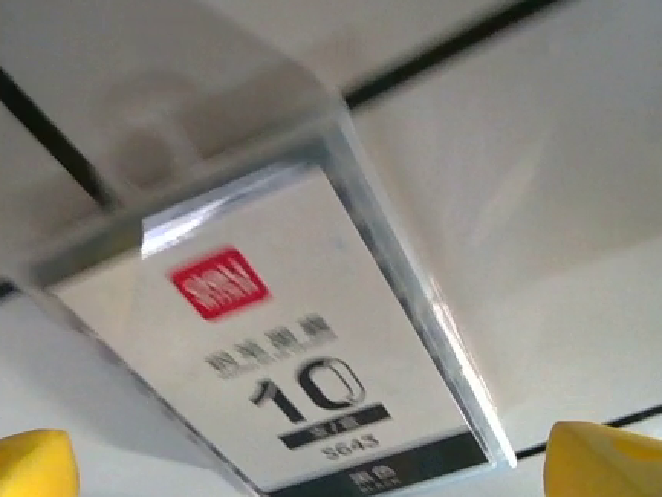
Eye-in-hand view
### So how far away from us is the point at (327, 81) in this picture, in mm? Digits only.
82

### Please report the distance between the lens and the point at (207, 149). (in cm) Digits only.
8.7

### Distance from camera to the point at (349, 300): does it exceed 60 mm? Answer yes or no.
yes

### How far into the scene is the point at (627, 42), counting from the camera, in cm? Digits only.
8.2

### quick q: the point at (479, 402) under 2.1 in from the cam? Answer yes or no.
no

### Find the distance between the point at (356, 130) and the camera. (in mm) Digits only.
87

